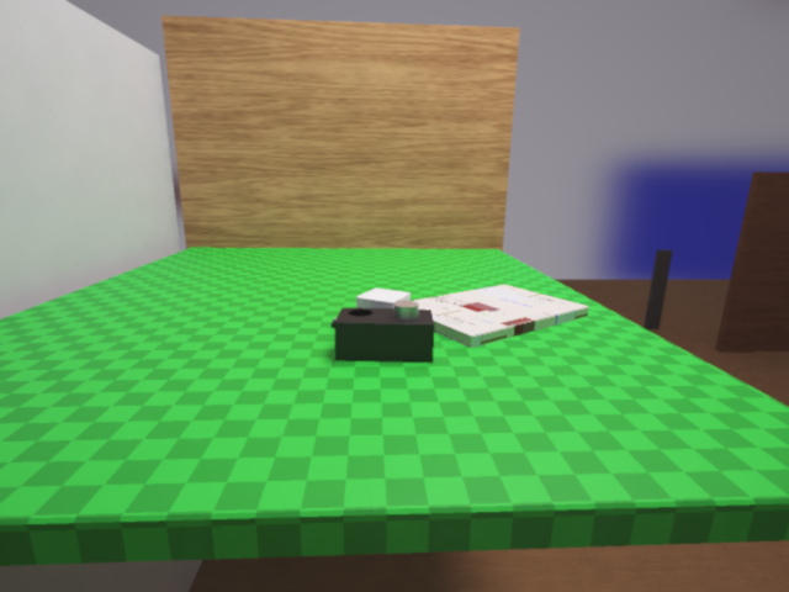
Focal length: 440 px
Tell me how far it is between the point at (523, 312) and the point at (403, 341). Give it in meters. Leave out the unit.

0.202

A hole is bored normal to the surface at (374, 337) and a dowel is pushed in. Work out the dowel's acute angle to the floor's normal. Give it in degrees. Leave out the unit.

90

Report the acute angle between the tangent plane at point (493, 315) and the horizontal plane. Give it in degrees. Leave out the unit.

0

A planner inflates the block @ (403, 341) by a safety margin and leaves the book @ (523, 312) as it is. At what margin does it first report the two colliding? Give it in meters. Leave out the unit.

0.030

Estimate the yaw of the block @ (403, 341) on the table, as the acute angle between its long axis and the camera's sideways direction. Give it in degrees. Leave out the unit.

1

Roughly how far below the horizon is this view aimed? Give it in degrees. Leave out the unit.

15

